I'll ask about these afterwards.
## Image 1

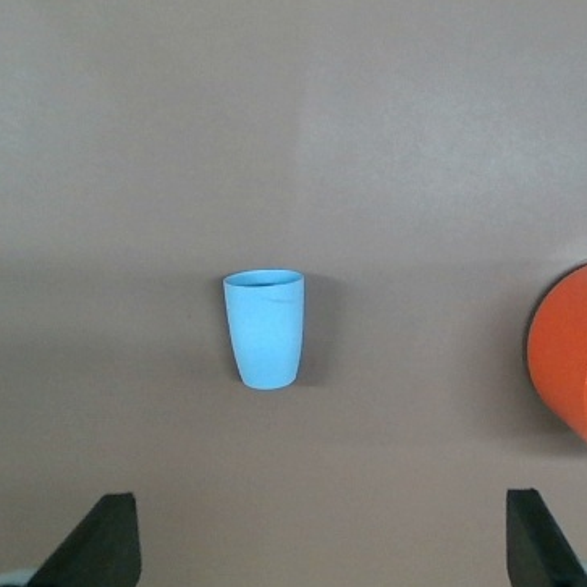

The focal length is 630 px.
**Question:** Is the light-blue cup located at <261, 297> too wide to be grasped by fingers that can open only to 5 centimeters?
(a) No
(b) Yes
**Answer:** b

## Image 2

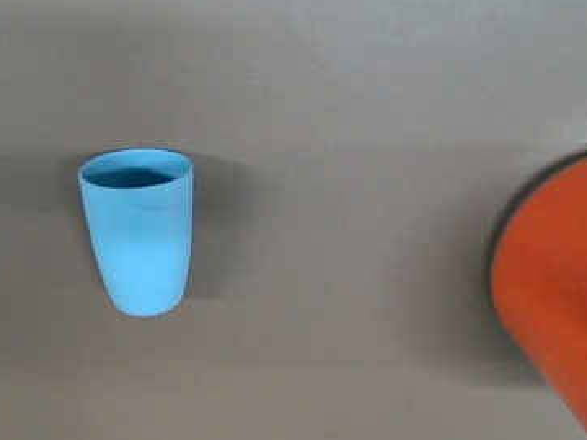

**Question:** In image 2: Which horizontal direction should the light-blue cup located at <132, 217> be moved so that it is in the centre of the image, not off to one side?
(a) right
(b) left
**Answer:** a

